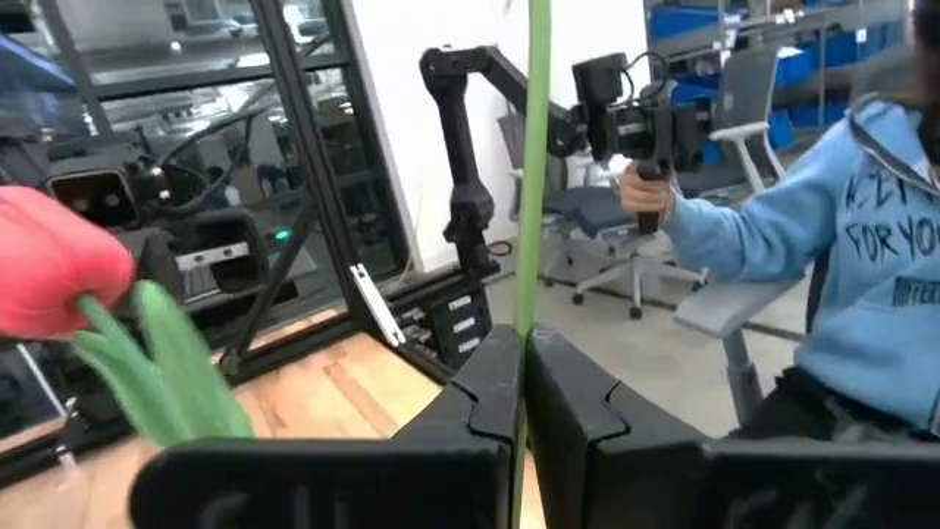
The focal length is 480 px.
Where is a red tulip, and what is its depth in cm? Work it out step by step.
Position in the image: (63, 257)
Edges: (66, 207), (66, 334)
Size in the image = 334 - 207 = 127 px
True size: about 3.6 cm
Distance = focal length * true size / size in the image = 480 * 3.6 / 127 = 13.6 cm
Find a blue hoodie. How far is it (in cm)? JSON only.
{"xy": [854, 200], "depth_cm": 61.5}
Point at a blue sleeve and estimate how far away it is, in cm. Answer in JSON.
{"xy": [755, 243], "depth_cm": 72.0}
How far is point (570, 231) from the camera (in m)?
2.956
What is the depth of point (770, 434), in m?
0.654
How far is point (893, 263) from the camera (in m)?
0.572
